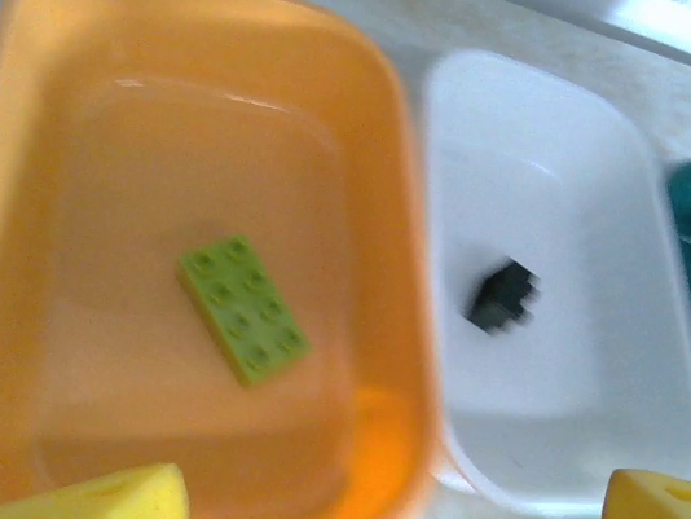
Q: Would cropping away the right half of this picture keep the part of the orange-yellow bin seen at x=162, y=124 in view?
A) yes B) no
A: A
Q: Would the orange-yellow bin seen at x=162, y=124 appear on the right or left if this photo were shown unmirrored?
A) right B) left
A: B
